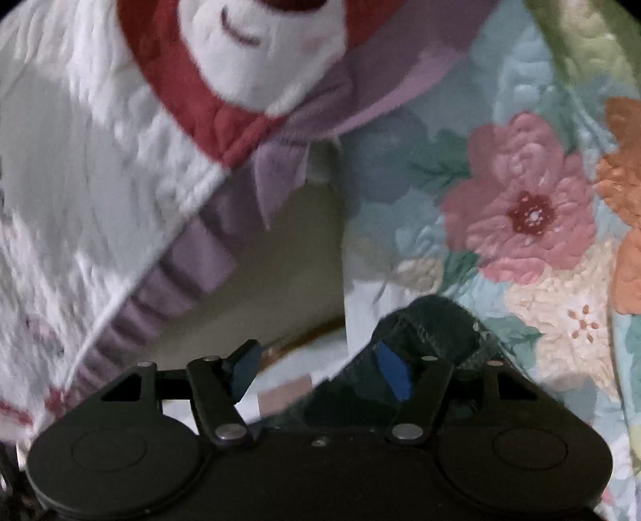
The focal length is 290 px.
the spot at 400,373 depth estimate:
3.8in.
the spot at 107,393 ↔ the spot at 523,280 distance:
11.9in.
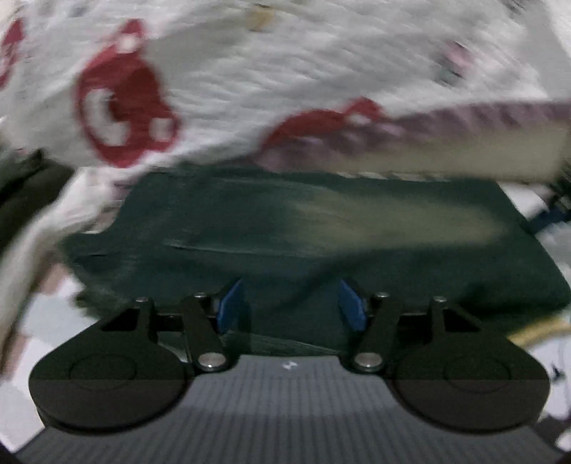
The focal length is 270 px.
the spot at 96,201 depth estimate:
12.7in.
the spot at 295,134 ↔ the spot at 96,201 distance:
12.4in.
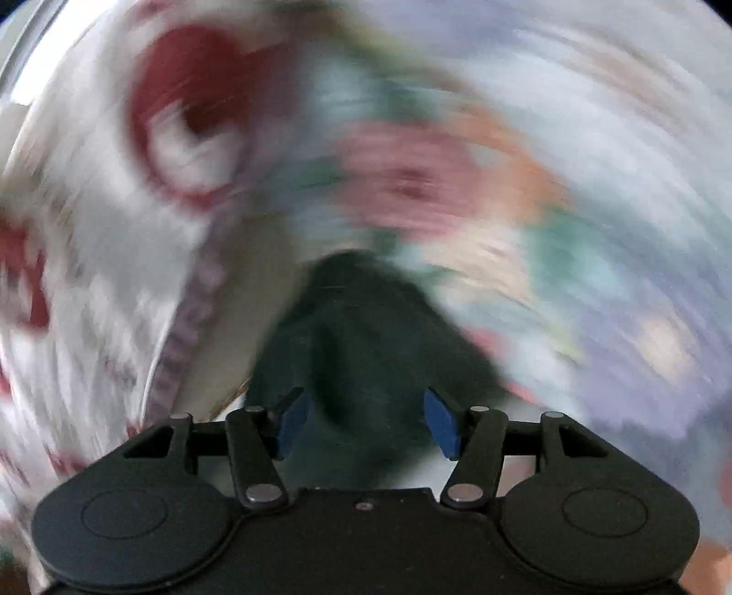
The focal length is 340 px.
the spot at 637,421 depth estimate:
5.6in.
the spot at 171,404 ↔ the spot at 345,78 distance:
22.1in.
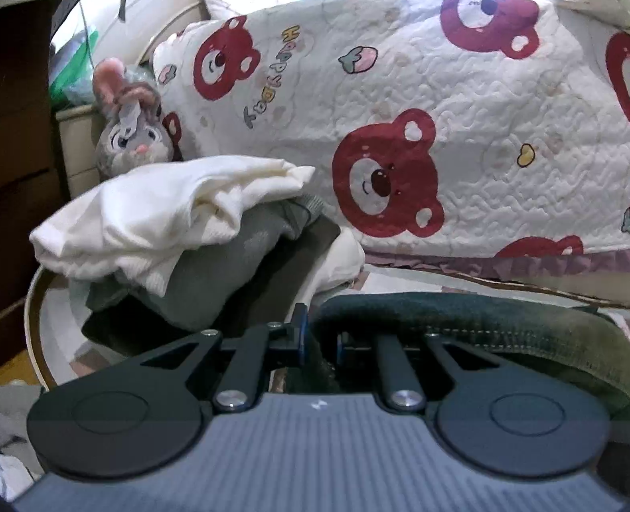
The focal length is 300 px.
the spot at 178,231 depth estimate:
7.4in.
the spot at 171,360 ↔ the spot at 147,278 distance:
5.4in.
